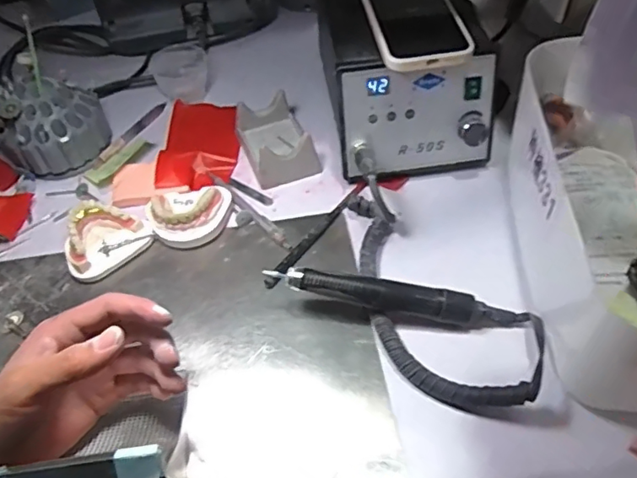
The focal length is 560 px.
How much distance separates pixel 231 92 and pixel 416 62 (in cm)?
26.3

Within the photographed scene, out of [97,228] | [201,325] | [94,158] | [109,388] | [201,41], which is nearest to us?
[109,388]

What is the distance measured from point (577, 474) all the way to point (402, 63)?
0.342 meters

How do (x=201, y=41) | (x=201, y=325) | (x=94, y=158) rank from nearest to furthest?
1. (x=201, y=325)
2. (x=94, y=158)
3. (x=201, y=41)

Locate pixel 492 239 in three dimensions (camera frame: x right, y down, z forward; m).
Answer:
(0.155, 0.001, 0.503)

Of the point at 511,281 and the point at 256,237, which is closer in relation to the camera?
the point at 511,281

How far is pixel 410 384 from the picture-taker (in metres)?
0.413

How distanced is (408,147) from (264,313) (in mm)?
210

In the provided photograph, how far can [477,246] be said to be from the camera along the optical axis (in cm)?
49.9

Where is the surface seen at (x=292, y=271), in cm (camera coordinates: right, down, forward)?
(-2.0, 2.6, 43.6)

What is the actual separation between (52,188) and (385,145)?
13.63 inches

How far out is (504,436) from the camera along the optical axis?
15.22 inches

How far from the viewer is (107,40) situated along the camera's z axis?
0.716m

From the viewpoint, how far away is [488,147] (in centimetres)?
54.9

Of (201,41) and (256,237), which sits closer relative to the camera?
(256,237)

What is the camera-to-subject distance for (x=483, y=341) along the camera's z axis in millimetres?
441

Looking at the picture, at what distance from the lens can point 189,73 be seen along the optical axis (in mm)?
658

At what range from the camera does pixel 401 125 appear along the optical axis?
52.5 cm

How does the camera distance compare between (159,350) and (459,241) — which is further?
(459,241)

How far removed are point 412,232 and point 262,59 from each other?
313mm

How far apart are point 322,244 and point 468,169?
169 millimetres

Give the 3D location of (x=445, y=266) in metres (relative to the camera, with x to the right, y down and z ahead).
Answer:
(0.111, 0.025, 0.490)

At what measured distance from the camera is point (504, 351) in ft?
1.431
